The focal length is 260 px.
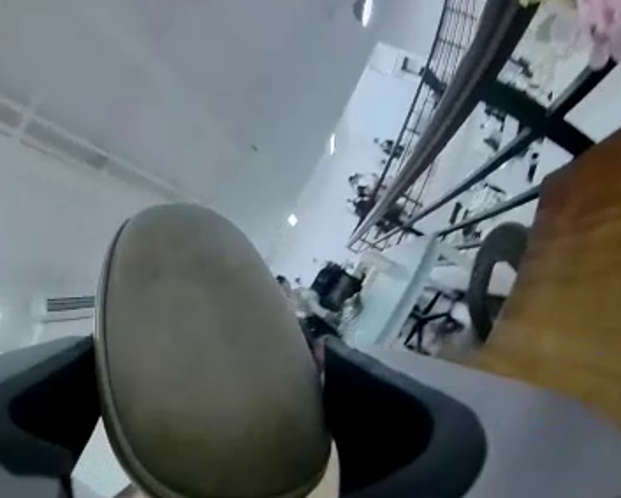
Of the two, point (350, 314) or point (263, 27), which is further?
point (263, 27)

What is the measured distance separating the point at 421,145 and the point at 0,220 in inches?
112.54

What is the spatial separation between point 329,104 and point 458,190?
13.938 feet

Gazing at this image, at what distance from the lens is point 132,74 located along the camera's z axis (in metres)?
1.817

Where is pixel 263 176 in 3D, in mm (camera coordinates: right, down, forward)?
(-785, -1249, 4480)

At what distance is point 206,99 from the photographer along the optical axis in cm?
297.5

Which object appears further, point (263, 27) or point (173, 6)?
point (263, 27)

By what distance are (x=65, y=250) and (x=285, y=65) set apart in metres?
4.311

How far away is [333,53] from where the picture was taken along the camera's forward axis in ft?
14.030

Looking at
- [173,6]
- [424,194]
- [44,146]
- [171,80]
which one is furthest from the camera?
[424,194]

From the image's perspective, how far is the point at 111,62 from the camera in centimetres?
153.7

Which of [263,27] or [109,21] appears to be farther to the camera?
[263,27]

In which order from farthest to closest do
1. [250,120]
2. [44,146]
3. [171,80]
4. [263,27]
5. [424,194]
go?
[424,194] → [250,120] → [263,27] → [171,80] → [44,146]

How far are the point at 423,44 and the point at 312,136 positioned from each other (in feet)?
9.803

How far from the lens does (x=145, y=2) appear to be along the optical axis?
146.4cm

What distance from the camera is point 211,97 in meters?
3.043

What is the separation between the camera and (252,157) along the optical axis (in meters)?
4.318

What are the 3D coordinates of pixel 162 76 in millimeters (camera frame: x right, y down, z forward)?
(-1470, -1857, 2149)

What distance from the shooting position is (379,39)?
4.580 m

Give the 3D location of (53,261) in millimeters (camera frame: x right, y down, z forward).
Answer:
(-2556, 231, 1888)

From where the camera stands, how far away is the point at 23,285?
5.331 feet

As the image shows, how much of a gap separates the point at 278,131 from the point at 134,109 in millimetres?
2625

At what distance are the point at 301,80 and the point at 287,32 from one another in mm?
853
